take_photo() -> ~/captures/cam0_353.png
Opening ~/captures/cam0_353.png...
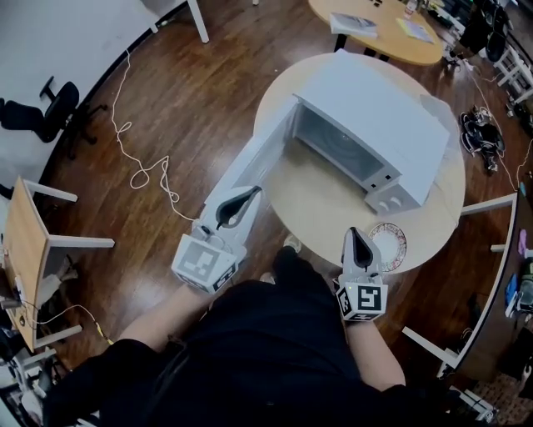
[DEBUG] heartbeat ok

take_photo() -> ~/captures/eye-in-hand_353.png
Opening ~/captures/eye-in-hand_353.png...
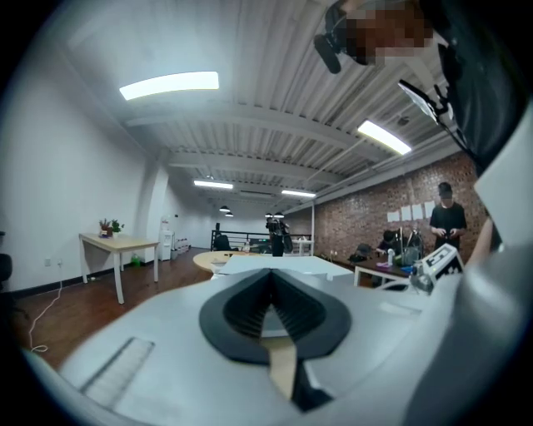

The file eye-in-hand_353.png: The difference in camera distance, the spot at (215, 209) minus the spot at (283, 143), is eight feet.
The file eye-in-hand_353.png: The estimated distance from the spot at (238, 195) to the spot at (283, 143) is ten feet.
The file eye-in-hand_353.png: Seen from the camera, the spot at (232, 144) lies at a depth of eight feet.
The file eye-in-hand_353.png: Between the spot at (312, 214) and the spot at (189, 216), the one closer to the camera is the spot at (189, 216).
